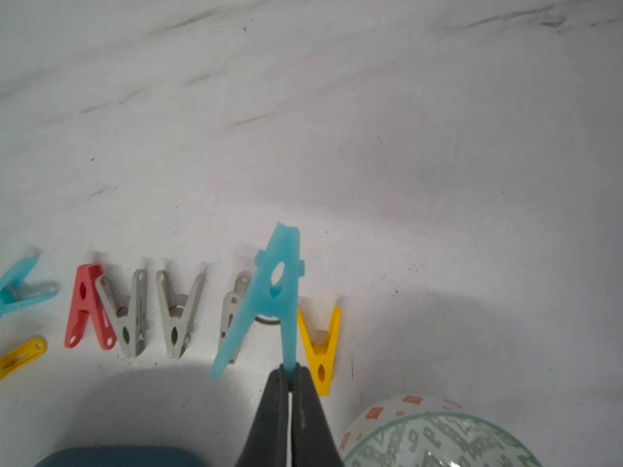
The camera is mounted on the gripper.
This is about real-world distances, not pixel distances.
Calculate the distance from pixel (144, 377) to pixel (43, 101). Somewhere around 19.4 centimetres.
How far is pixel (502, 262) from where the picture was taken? Roughly 19.0 centimetres.
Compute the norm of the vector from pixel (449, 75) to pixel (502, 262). About 12.4 centimetres, straight-line.
